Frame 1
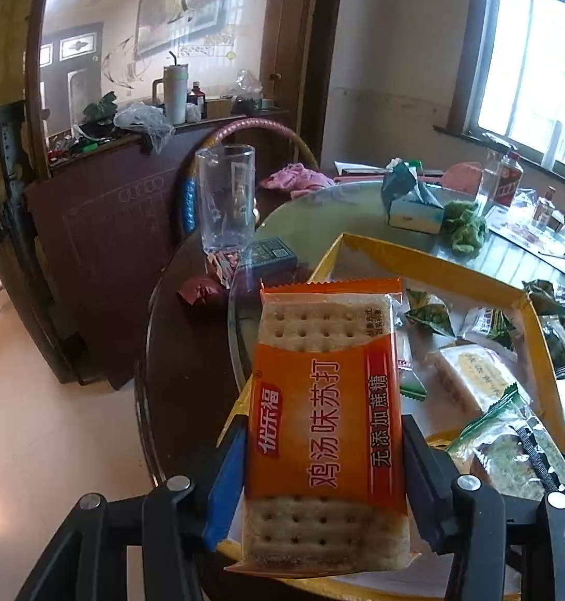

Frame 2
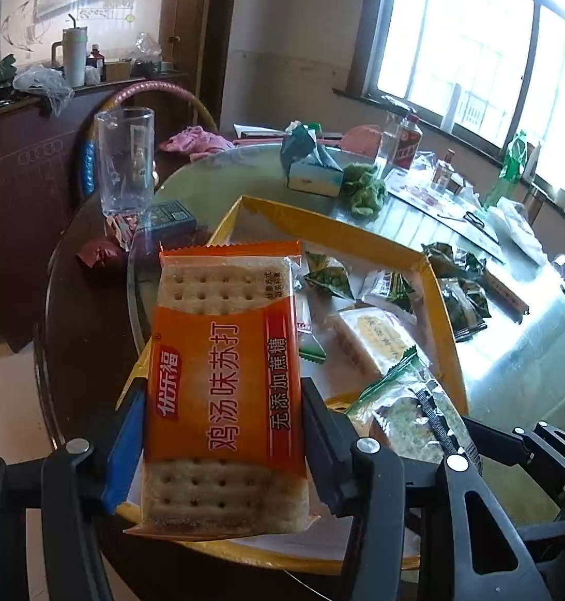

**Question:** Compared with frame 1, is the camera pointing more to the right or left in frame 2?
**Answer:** right

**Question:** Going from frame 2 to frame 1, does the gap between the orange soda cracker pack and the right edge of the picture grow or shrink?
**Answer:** shrink

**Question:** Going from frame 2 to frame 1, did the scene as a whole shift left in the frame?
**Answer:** no

